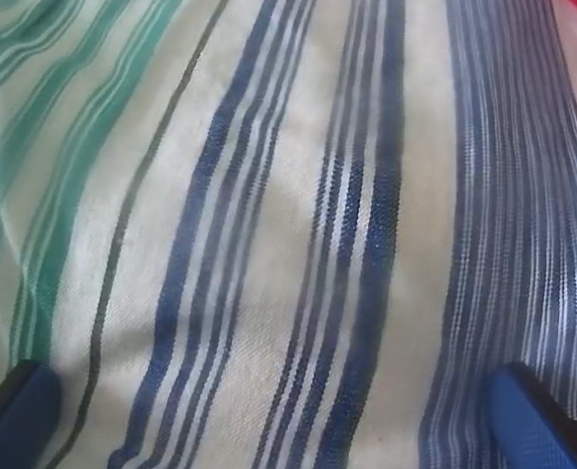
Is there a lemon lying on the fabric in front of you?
No, there is no lemon on the fabric.

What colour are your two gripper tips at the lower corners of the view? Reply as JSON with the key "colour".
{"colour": "blue"}

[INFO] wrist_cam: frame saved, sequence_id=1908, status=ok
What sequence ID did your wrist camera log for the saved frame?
Sequence ID 1908.

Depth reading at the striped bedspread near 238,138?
Somewhere near 11.6 centimeters.

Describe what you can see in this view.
A striped woven cloth fills almost the whole view, with a cream background and bands of green on the left and blue towards the middle and right. The tips of my gripper show at the two lower corners, and nothing is held between them.

